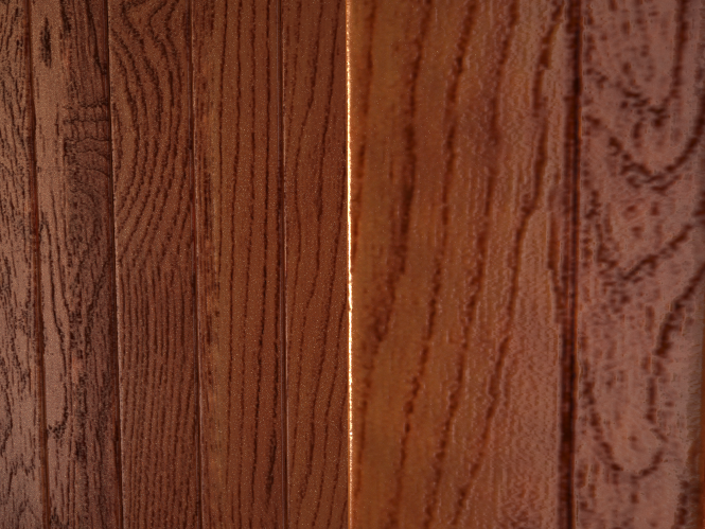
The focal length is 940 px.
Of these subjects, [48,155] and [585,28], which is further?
[48,155]

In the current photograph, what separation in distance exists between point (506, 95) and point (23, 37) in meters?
0.98

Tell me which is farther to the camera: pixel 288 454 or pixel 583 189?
pixel 288 454

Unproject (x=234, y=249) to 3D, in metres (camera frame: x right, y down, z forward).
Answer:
(-0.14, -0.02, 1.11)

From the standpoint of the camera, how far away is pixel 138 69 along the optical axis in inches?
45.2

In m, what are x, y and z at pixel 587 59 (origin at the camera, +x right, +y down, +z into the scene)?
(0.09, -0.08, 0.37)

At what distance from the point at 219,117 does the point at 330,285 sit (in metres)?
0.24

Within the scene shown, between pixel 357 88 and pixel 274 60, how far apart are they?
69cm

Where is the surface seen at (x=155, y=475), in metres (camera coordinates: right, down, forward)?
(-0.25, 0.27, 1.17)

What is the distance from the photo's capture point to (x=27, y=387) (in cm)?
124

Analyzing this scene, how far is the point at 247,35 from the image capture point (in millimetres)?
1090

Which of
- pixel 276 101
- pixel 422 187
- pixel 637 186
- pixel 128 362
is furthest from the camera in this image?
pixel 128 362

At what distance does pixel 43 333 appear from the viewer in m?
1.22

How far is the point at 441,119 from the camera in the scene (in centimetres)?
40

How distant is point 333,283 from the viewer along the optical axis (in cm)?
106

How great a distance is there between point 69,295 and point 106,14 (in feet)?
1.16

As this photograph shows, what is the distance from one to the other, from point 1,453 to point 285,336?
468mm

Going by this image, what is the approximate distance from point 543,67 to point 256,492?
84 centimetres

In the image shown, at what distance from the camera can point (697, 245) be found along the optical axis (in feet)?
1.18

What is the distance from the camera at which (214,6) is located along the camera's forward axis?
1103mm

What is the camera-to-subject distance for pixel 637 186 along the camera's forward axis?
1.21 ft

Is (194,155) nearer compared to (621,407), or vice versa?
(621,407)

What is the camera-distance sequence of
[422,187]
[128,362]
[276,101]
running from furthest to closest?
[128,362] → [276,101] → [422,187]
